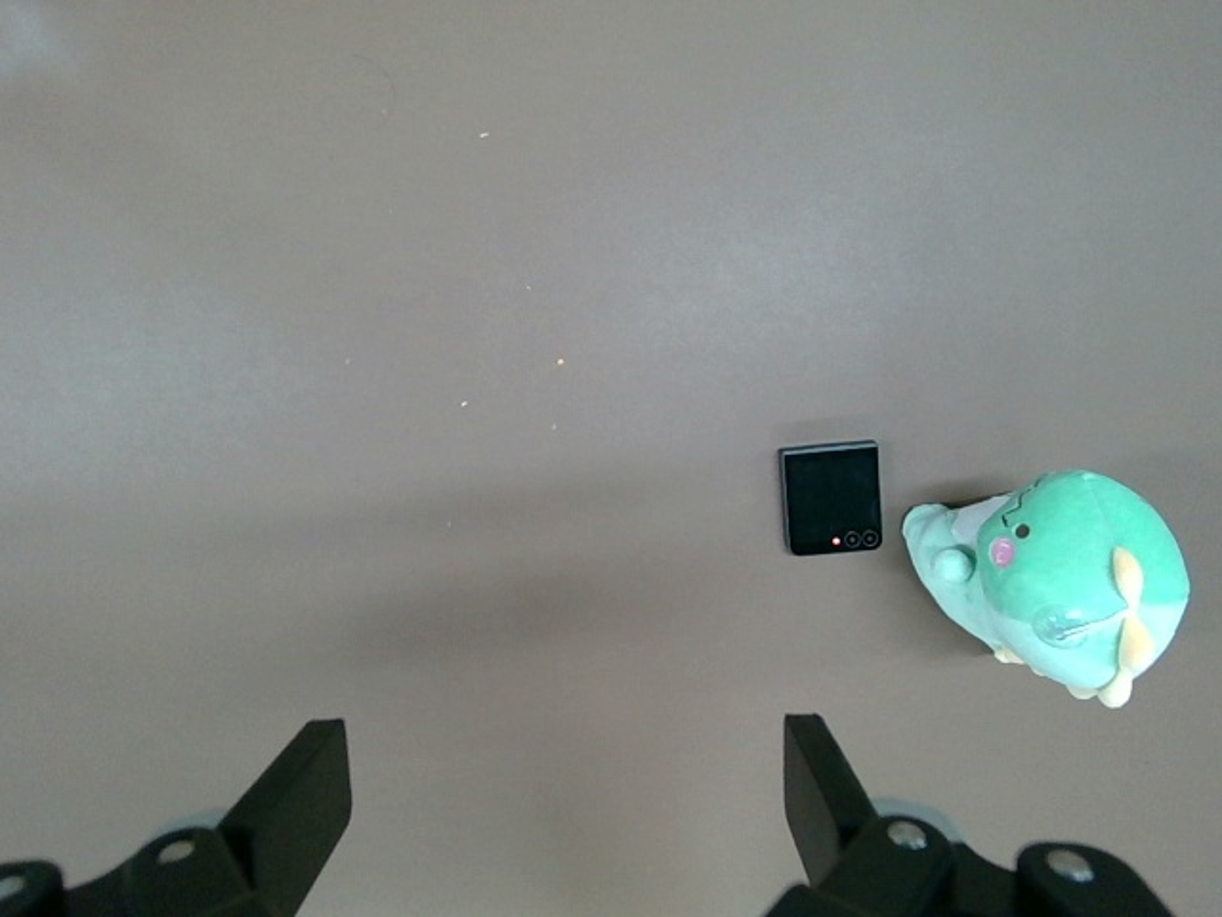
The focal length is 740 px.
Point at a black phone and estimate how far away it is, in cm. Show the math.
Location: (829, 482)
Opposite edges: (828, 445), (835, 552)
Apparent size = √((835 − 828)² + (552 − 445)²) = 107 px
Physical size ≈ 8.3 cm
Depth = focal length × physical size ÷ apparent size = 740 × 8.3 ÷ 107 = 57.4 cm
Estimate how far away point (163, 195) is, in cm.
57.7
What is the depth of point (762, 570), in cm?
58.2
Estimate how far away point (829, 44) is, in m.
0.529
